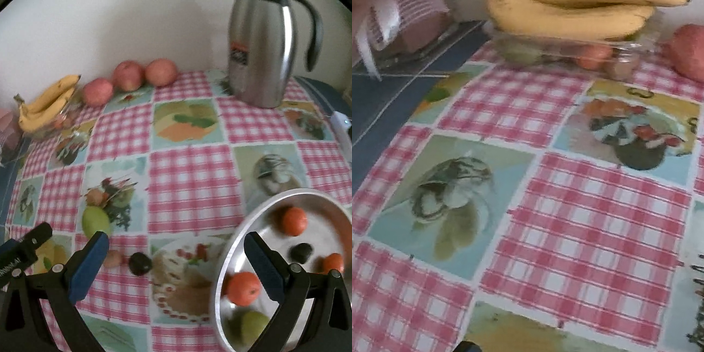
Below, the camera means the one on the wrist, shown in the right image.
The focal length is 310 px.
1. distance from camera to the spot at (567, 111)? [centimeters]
28.1
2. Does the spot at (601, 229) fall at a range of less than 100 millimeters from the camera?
no
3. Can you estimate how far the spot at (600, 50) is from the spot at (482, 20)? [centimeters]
26.4
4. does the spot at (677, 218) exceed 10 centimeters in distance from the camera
yes
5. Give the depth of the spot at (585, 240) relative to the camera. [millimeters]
202
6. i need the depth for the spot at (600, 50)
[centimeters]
29.6
